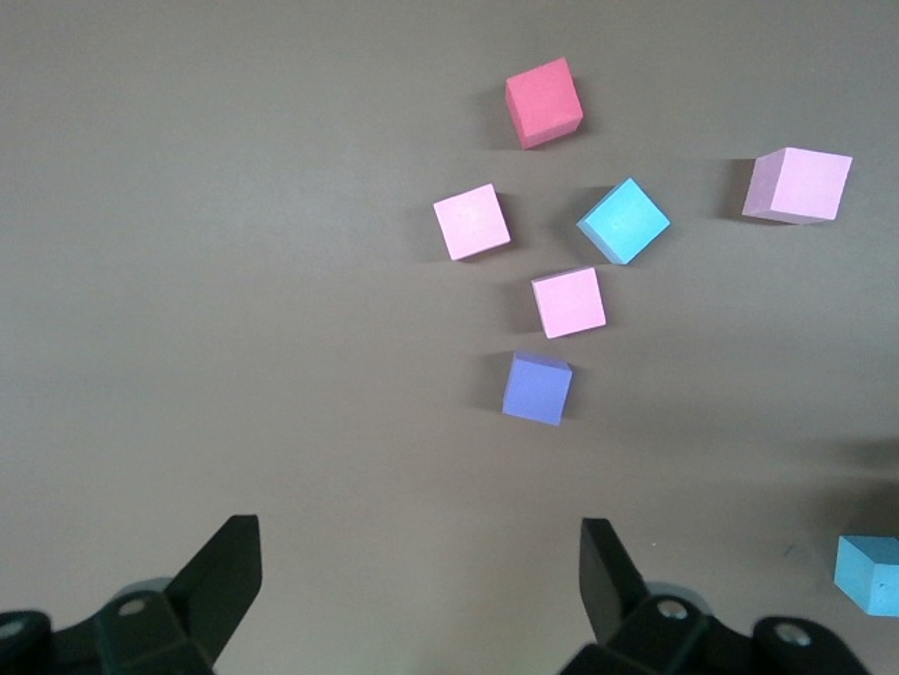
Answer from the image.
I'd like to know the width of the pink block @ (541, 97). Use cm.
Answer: 6.4 centimeters
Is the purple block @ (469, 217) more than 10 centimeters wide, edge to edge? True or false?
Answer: false
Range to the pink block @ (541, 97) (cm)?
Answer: 52.9 centimeters
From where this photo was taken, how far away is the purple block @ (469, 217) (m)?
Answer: 0.553 meters
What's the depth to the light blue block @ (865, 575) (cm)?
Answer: 58.6 centimeters
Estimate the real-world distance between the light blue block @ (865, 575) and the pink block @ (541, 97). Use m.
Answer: 0.613 meters
